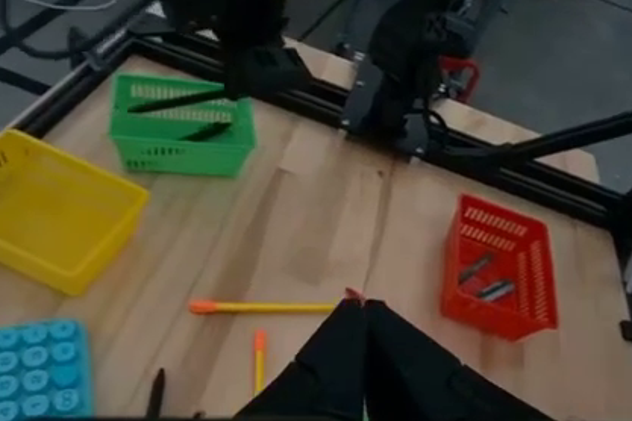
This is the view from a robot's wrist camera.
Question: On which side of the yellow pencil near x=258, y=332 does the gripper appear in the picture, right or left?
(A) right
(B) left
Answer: (A) right

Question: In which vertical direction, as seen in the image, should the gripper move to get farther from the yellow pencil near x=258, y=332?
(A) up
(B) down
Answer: (A) up

